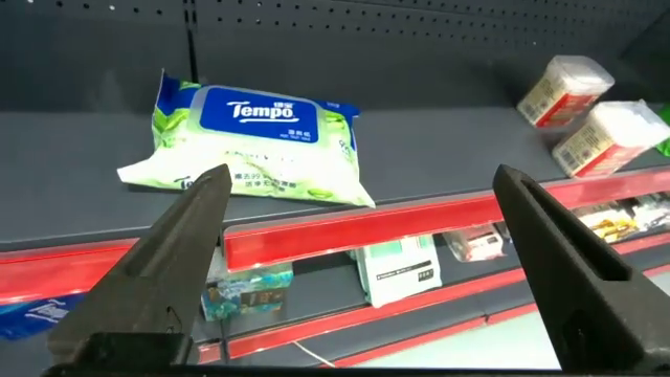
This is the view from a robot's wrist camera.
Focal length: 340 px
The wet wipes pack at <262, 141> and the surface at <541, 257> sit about 22.4 cm from each other.
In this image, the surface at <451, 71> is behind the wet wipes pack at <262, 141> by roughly 25.0 cm.
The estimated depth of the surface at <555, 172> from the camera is 45.2 cm.
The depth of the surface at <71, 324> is 6.4 cm.
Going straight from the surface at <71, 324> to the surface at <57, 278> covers 25.1 cm.
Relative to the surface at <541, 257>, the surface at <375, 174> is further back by 27.5 cm.
